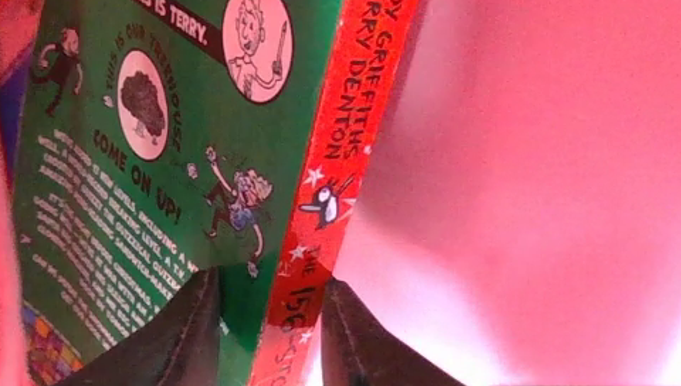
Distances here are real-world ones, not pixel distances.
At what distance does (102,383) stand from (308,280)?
2.27 inches

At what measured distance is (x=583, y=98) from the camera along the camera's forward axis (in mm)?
127

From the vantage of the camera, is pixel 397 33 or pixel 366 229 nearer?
pixel 397 33

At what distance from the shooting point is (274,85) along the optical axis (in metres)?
0.116

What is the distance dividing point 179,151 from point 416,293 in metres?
0.072

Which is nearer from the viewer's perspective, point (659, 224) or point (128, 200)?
point (659, 224)

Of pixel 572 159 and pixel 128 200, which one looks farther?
pixel 128 200

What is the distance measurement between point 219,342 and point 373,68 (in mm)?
67

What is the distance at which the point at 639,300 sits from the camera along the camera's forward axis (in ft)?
0.437

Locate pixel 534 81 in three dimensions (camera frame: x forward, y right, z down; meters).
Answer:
(0.131, 0.039, -0.023)

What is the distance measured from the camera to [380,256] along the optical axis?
6.54 inches

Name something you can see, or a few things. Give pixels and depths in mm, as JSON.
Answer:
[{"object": "green book", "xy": [161, 121], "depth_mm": 139}]

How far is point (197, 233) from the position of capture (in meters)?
0.137

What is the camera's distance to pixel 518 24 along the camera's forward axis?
129 millimetres

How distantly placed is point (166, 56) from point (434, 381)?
9.1 cm

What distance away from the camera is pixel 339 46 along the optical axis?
4.20 inches

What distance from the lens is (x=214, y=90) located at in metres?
0.126

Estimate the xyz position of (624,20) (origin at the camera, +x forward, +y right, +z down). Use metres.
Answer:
(0.119, 0.052, -0.031)
